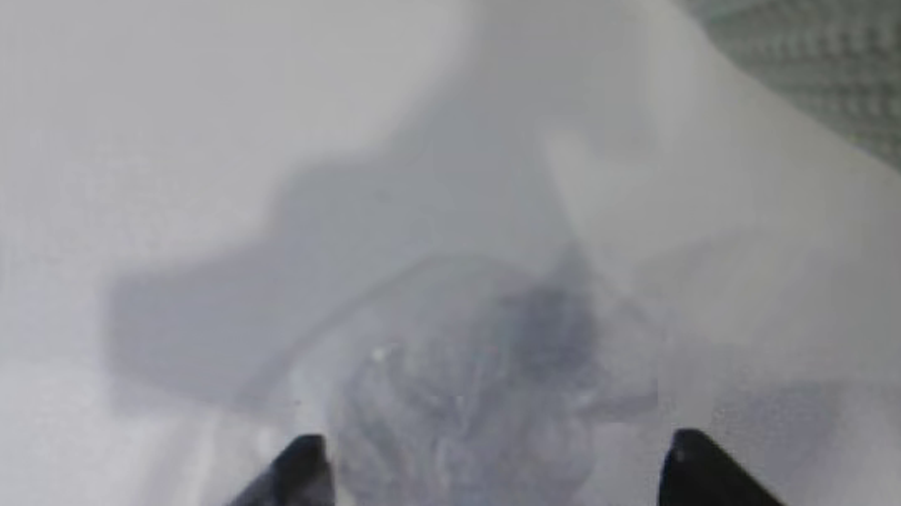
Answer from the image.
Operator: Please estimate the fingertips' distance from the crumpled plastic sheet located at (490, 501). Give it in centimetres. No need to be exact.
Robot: I estimate 1 centimetre.
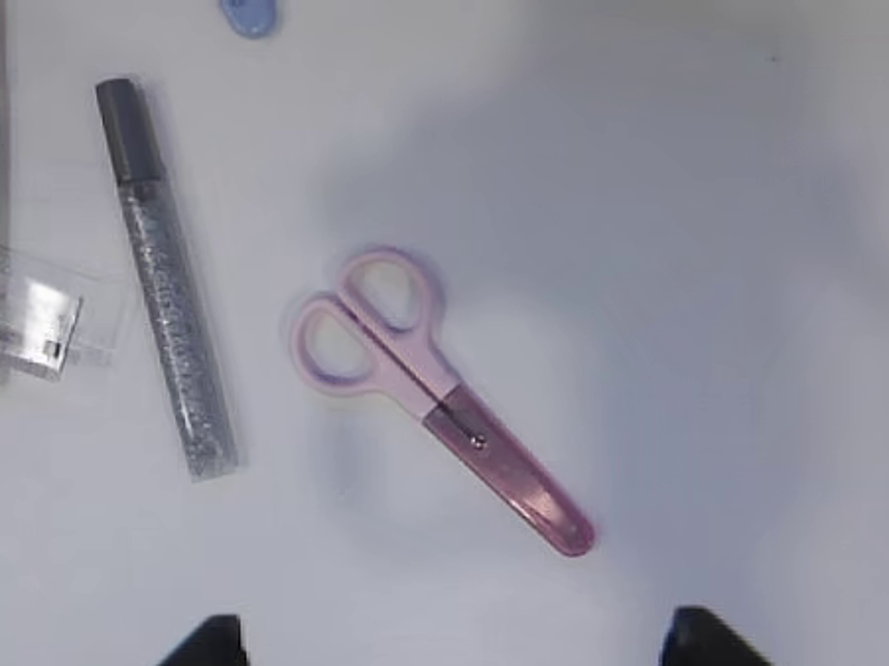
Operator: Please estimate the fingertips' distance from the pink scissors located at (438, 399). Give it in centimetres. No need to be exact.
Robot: I estimate 20 centimetres.
